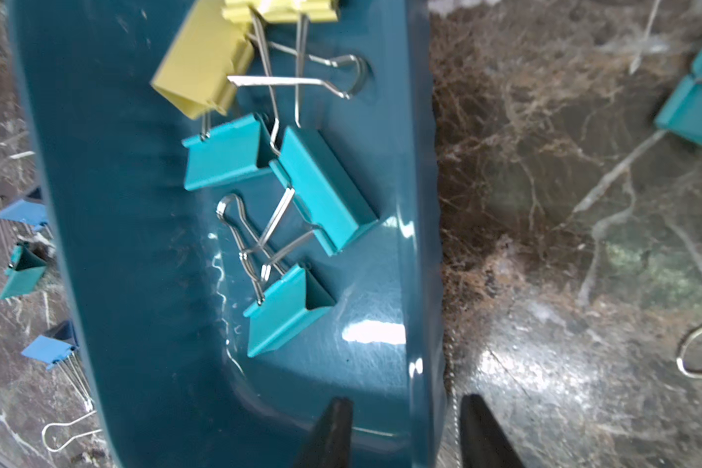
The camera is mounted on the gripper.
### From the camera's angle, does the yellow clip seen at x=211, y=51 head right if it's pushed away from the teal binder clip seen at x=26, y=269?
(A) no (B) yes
B

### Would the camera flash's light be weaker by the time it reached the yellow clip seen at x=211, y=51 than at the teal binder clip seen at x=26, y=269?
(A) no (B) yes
A

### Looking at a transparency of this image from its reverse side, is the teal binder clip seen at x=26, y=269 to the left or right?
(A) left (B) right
B

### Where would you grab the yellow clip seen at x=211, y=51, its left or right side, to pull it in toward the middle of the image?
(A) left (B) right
B

